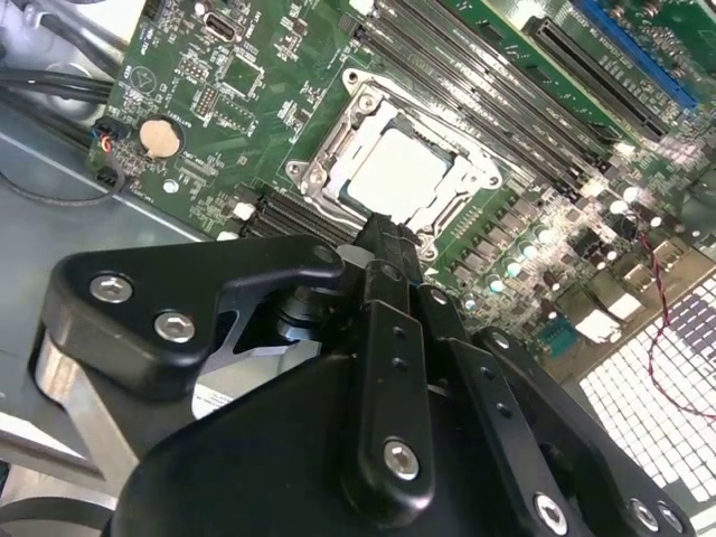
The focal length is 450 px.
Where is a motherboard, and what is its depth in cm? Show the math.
Position in the image: (535, 134)
Opposite edges: (131, 179), (704, 179)
Apparent span = 704 - 131 = 573 px
True span ~ 31.7 cm
Depth = focal length * true span / apparent span = 450 * 31.7 / 573 = 24.9 cm
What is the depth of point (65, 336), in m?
0.067
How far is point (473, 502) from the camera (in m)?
0.068
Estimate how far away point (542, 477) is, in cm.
7.0
